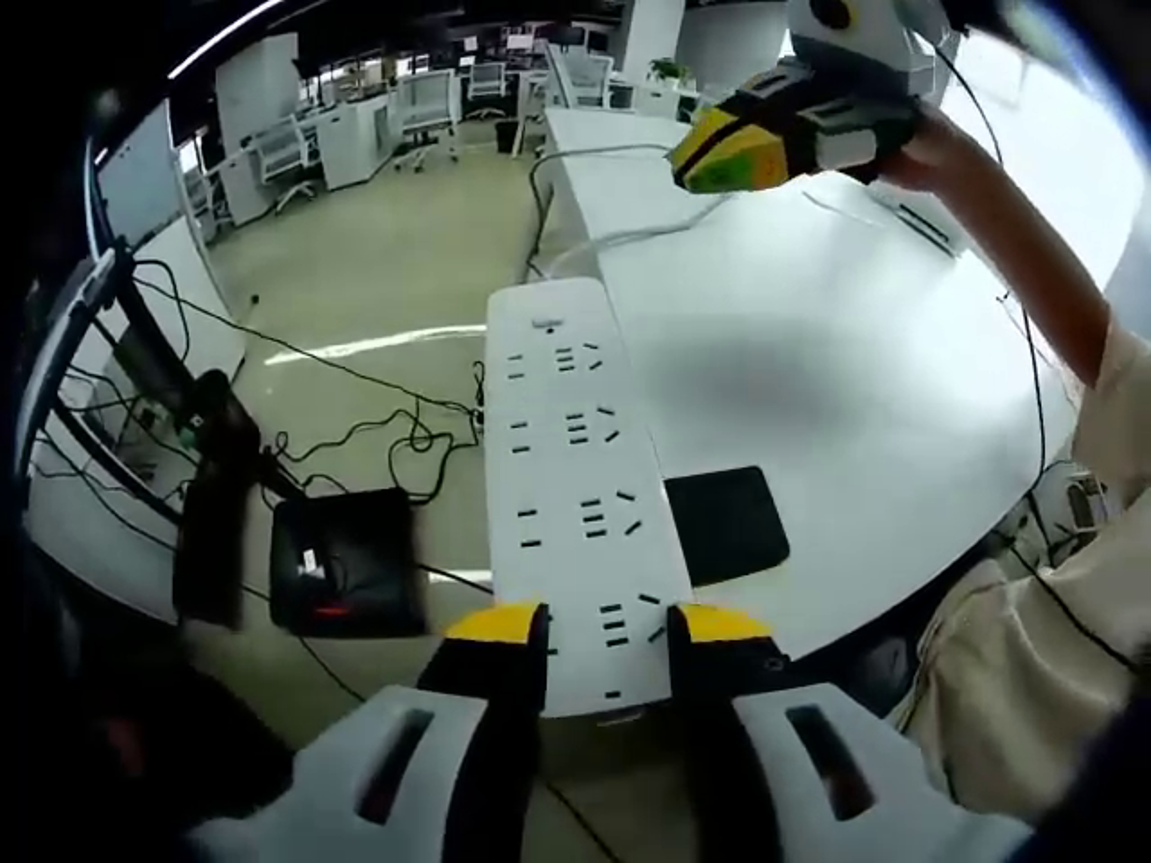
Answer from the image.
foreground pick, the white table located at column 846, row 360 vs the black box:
the white table
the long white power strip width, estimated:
7 centimeters
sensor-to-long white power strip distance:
16 centimeters
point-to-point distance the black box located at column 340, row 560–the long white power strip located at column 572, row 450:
88 centimeters
